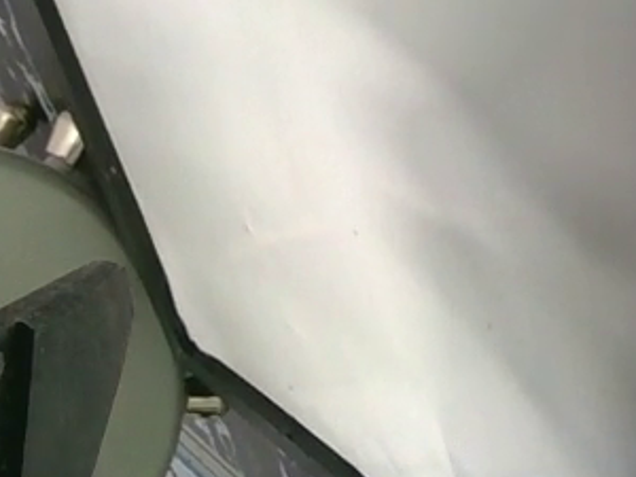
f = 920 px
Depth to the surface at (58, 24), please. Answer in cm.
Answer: ~36.0 cm
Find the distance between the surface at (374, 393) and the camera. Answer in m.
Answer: ~0.289 m
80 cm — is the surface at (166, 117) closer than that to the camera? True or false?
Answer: true
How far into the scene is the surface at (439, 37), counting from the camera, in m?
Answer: ~0.174 m
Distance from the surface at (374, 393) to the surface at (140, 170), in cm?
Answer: ~14.4 cm
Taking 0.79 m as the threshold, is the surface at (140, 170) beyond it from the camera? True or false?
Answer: false
